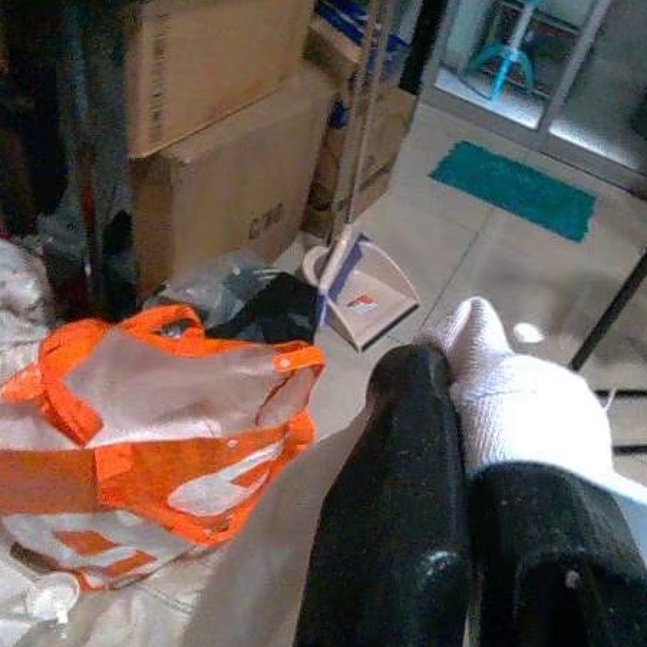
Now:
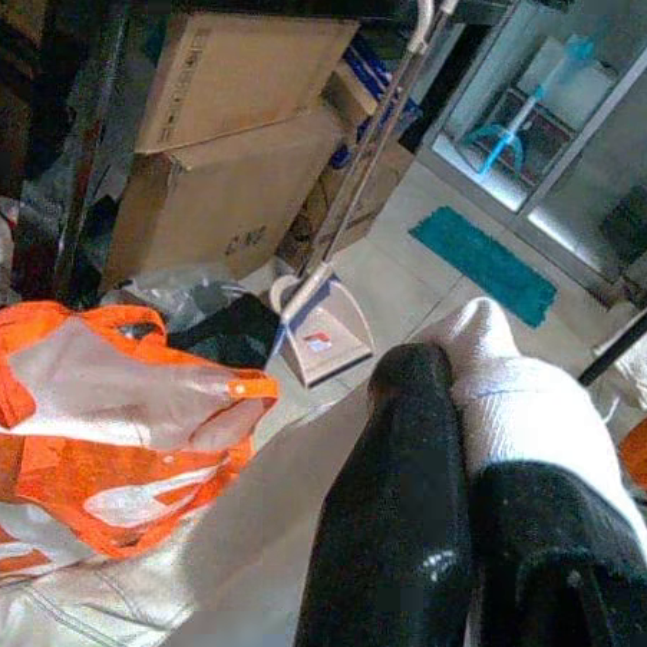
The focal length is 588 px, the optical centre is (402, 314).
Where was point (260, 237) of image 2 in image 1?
[280, 214]
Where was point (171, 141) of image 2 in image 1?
[163, 139]
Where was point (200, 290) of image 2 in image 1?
[233, 280]
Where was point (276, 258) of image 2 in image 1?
[302, 233]
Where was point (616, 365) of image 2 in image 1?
out of view
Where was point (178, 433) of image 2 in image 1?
[245, 420]
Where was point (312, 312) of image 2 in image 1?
[348, 277]
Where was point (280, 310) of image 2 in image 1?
[316, 282]
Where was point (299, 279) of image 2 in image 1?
[328, 247]
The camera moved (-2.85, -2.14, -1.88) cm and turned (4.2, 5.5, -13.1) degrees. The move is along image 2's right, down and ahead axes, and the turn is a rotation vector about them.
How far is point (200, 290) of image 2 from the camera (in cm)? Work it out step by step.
Match in image 1: (233, 280)
Lens distortion: small
With the camera's turn undone = (233, 280) rotated by (-4.2, -5.5, 13.1) degrees = (179, 277)
Parallax in x = 179 - 200 = -21 px
Pixels from centre = 179 - 402 = -223 px
Depth = (focal length × move right - pixels from centre × move ahead) / parallax = (588 × (-2.85) - (-223) × (-1.88)) / (-21) = (-1675.8 - 419.24) / (-21) = -2095.04 / (-21) = 99.8 cm
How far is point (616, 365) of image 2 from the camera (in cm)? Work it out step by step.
Match in image 1: out of view, so can't triangulate
Estimated depth ≈ 109.7 cm
